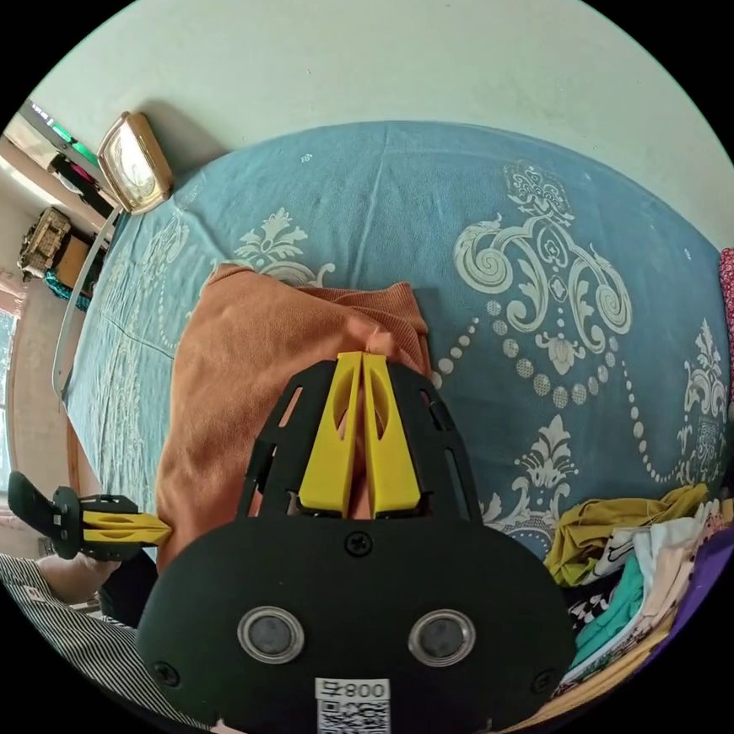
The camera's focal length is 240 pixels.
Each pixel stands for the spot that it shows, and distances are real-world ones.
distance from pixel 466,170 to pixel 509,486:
41 cm.
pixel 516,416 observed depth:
20 cm.
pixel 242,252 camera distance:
32 cm.
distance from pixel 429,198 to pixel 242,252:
30 cm.
